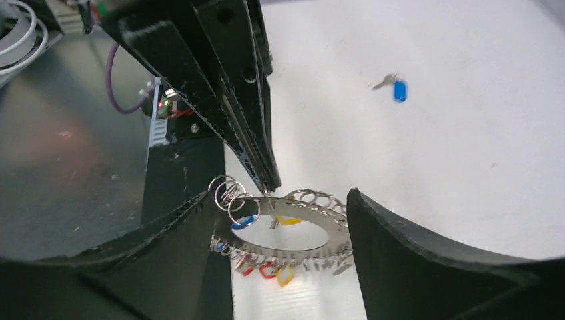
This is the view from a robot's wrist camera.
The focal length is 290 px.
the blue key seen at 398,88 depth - 51.0 cm.
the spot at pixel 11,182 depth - 46.0 cm.
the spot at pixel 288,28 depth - 61.7 cm.
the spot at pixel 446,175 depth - 42.5 cm.
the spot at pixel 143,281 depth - 7.6 cm.
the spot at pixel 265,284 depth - 36.2 cm.
